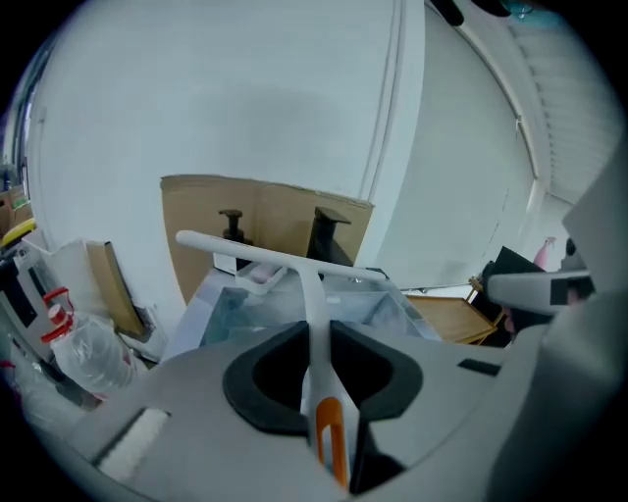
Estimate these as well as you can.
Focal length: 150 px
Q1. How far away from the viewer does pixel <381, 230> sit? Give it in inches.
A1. 18.0 in.

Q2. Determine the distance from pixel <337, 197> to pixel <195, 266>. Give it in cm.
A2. 47.1 cm.

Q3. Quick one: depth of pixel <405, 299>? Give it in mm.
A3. 352 mm.

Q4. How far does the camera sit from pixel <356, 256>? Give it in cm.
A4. 46.9 cm.

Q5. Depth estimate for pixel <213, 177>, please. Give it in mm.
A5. 305 mm.

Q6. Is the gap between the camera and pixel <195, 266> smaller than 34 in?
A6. Yep.

